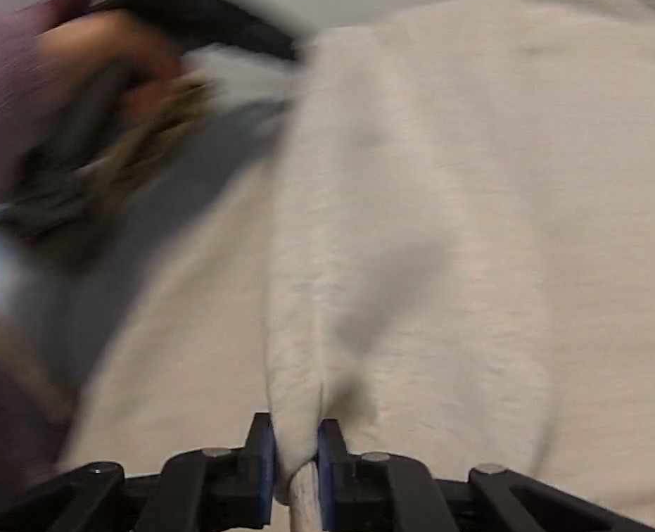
Find the real distance, not the image one, between the surface at column 207, row 384 and the surface at column 69, row 103. In millimeters, please. Tell me briefly.
Answer: Estimated: 205 millimetres.
Depth of the surface at column 607, row 37 from the viewer? In millimeters, please. Tell me briefly.
Answer: About 395 millimetres from the camera.
Tell me if the surface at column 539, row 80 is nearer to the camera than 770 millimetres. Write 1 for yes and 0 for no.
Answer: 1
Guess how far the surface at column 218, row 409 is from the lens. In millimeters, please. Tell me briefly.
Answer: 300 millimetres, roughly.
